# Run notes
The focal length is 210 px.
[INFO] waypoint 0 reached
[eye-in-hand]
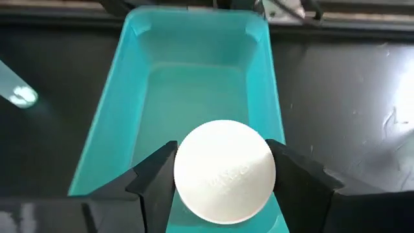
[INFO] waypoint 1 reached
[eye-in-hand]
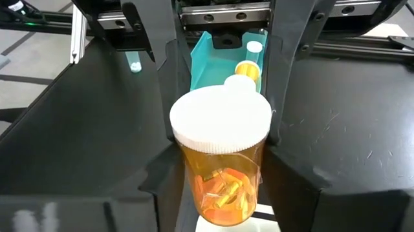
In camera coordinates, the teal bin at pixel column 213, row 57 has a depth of 43.9 cm.
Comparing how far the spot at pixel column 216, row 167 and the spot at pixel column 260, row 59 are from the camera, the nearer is the spot at pixel column 216, row 167.
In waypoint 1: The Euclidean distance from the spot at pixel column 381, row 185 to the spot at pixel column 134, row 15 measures 34.2 cm.
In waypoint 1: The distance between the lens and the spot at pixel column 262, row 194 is 26.4 cm.
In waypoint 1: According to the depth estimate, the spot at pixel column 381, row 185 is 27.2 cm from the camera.
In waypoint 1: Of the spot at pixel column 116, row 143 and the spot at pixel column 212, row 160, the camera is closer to the spot at pixel column 212, row 160.
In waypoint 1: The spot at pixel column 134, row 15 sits 11.3 cm from the camera.
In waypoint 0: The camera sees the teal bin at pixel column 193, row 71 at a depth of 22.4 cm.
